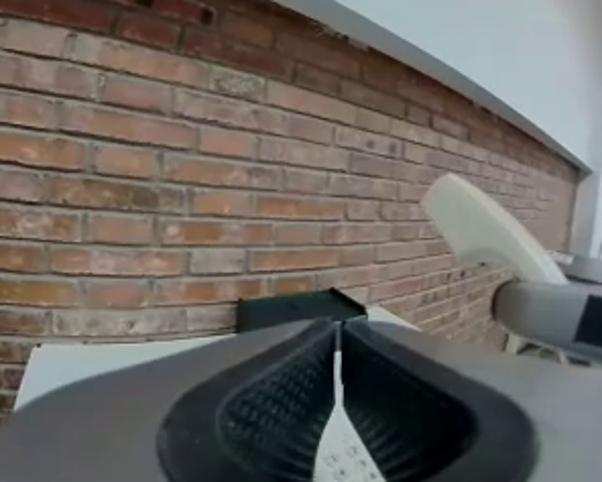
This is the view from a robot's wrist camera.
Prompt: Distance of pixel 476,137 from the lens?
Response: 100.5 centimeters

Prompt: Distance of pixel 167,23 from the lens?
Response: 44.5 centimeters

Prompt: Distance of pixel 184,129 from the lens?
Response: 52.1 centimeters

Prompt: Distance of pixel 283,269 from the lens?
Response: 70.6 centimeters

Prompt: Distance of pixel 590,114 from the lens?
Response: 165.1 centimeters

